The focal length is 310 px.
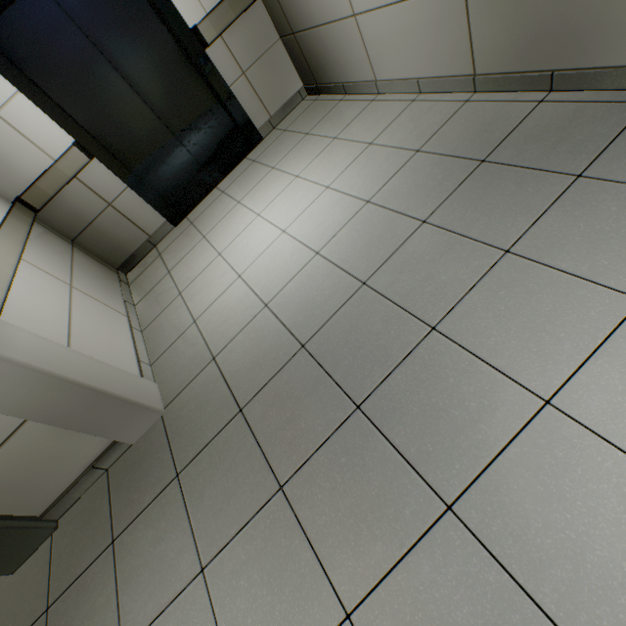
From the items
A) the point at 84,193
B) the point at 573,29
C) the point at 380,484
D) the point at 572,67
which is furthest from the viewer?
the point at 84,193

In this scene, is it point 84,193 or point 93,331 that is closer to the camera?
point 93,331

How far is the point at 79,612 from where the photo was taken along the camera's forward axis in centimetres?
160

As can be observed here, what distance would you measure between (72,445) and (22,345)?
69cm

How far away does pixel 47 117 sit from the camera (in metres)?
2.76

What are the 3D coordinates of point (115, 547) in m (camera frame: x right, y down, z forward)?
(-1.07, 1.28, 1.70)

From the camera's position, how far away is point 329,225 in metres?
2.24

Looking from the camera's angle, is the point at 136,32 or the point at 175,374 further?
the point at 136,32

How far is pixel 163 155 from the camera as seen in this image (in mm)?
3430

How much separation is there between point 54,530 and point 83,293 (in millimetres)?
1666

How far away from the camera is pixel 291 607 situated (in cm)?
116

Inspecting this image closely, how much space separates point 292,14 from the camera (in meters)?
2.96

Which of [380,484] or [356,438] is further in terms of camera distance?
[356,438]

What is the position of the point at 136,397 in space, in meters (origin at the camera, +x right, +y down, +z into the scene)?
(-1.11, 0.53, 1.96)

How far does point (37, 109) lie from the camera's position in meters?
2.70

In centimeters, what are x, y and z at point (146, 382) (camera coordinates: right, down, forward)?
(-116, 49, 218)

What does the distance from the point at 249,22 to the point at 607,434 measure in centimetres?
429

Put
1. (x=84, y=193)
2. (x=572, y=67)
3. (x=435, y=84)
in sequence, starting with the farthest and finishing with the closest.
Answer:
1. (x=84, y=193)
2. (x=435, y=84)
3. (x=572, y=67)

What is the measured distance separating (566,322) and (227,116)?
383cm

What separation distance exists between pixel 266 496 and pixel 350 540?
435mm

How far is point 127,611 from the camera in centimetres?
147

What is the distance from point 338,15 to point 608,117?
7.19 feet

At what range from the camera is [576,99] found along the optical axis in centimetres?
172
